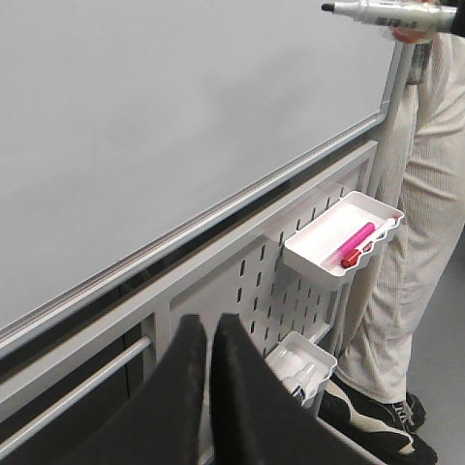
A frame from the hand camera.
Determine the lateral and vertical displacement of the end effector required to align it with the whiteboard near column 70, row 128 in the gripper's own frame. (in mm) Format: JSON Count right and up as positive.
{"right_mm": -79, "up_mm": 20}
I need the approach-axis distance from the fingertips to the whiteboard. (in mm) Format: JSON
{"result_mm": 186}
